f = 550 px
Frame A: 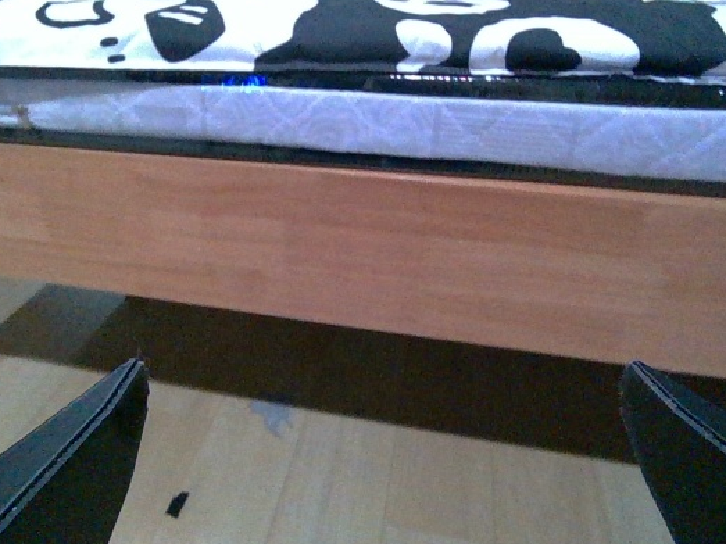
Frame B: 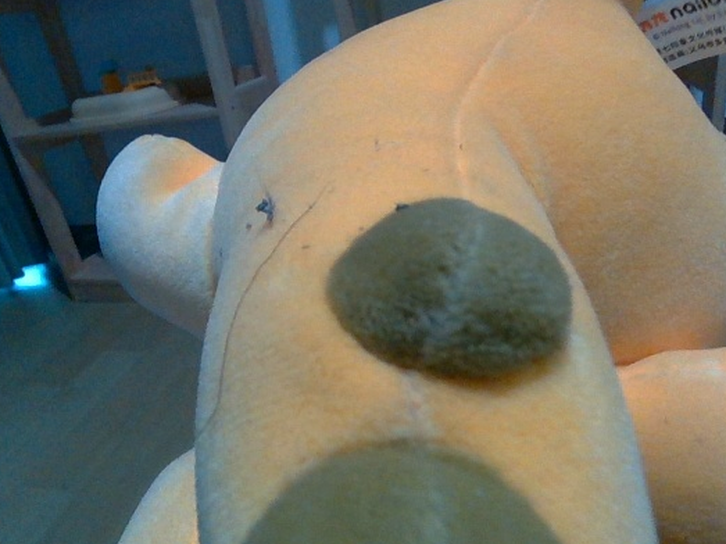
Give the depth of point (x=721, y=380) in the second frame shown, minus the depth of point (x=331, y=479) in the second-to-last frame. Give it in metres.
-0.609 m
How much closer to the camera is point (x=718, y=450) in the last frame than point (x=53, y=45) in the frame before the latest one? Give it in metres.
0.391 m
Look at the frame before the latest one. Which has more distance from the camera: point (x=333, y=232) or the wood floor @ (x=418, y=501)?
The wood floor @ (x=418, y=501)
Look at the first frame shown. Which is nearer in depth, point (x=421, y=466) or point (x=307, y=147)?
Point (x=307, y=147)
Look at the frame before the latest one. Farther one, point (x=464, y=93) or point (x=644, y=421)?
Point (x=464, y=93)
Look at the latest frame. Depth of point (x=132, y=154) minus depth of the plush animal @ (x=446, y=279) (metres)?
0.075 m
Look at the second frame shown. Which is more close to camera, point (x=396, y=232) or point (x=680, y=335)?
Point (x=396, y=232)
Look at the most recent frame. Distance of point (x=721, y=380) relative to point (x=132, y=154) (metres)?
0.128 m
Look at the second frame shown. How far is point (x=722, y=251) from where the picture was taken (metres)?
0.099 m
